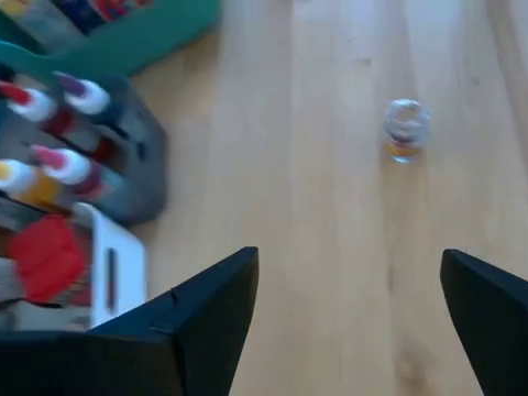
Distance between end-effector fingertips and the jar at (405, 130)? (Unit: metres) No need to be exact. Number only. 0.24
